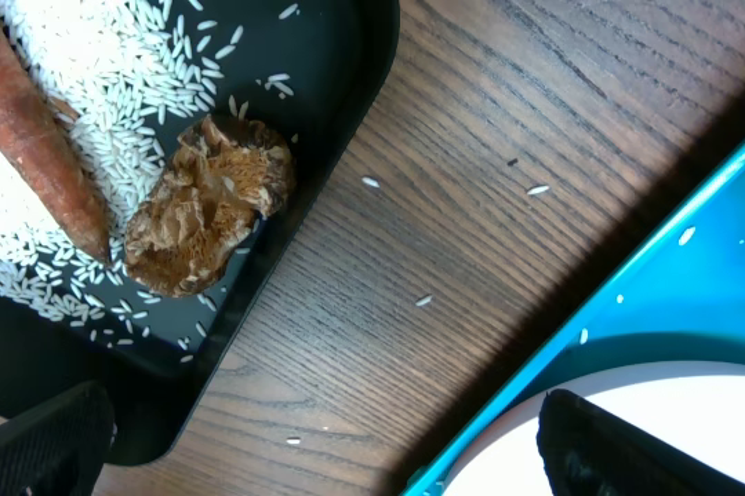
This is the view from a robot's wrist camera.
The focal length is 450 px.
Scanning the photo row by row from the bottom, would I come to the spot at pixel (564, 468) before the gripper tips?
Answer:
yes
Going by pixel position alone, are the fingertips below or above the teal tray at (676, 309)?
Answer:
below
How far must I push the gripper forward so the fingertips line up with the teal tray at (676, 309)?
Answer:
about 6.2 cm
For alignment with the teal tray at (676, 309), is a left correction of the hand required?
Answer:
no
